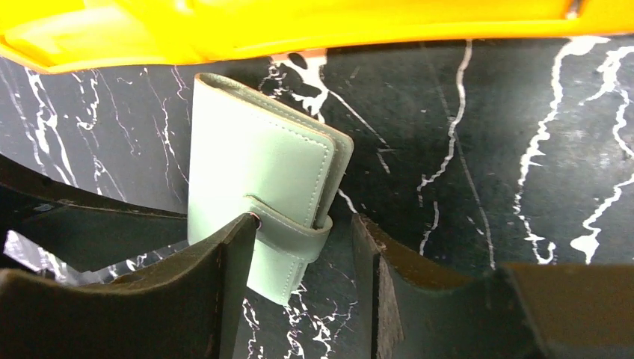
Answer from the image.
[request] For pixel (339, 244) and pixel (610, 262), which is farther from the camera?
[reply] pixel (339, 244)
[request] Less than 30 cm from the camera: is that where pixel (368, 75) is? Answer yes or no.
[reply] yes
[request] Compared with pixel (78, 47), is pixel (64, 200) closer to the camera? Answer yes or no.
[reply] no
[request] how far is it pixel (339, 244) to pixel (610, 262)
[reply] 10.5 cm
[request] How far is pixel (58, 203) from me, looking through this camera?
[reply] 16.0 cm
